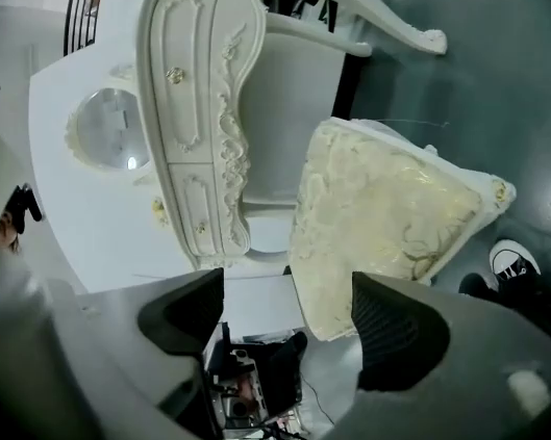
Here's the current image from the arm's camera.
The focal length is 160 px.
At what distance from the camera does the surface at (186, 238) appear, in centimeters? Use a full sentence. From where the picture was taken, the surface at (186, 238) is about 49.8 cm away.
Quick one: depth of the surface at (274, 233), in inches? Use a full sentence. The distance from the camera to the surface at (274, 233) is 47.4 in.
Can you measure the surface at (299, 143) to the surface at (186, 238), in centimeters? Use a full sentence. Taking depth into account, the surface at (299, 143) and the surface at (186, 238) are 66.9 cm apart.
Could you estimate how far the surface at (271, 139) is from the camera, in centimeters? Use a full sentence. In camera coordinates, the surface at (271, 139) has a depth of 71.0 cm.
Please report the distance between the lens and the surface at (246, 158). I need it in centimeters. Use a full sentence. The range from the camera to the surface at (246, 158) is 36.4 cm.
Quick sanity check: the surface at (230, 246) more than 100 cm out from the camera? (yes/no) No.
